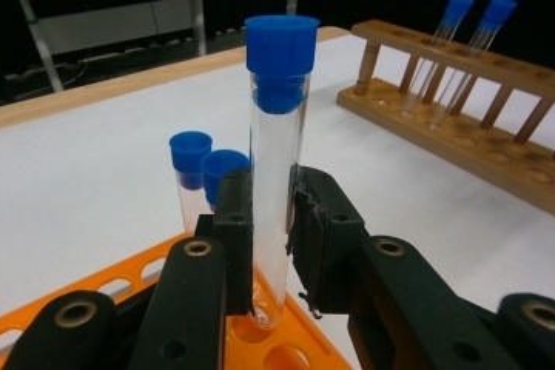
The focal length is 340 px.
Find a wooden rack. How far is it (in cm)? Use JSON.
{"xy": [524, 167], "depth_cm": 27.6}
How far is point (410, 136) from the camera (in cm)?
32.3
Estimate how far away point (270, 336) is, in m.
0.14
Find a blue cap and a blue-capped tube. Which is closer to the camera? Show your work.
Blue cap: pixel (224, 161), depth ~ 9.9 cm
Blue-capped tube: pixel (281, 34), depth ~ 5.9 cm
Compare the depths: 5.9 < 9.9
Closer: blue-capped tube
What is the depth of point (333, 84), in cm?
42.1
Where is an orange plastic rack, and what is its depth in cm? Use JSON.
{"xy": [293, 347], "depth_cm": 13.5}
